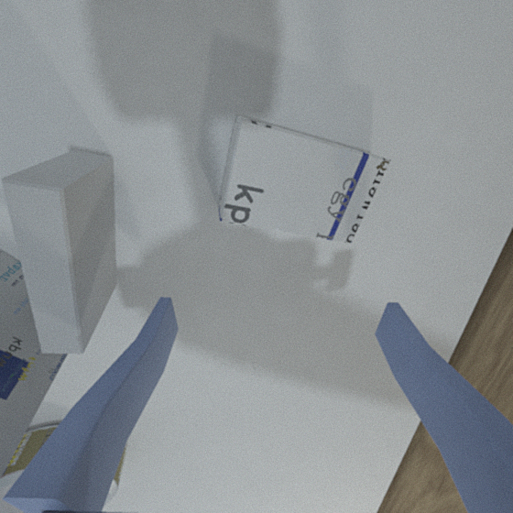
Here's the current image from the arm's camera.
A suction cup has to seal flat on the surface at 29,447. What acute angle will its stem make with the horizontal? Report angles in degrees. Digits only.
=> 0
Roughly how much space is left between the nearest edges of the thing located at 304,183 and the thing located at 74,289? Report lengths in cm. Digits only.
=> 4.8
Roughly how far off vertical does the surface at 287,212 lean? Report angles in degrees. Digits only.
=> 90
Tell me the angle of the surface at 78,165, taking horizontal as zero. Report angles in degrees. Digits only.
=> 90
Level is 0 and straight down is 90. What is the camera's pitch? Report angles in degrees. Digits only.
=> 57
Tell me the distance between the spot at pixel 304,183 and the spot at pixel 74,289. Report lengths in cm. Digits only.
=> 9.7
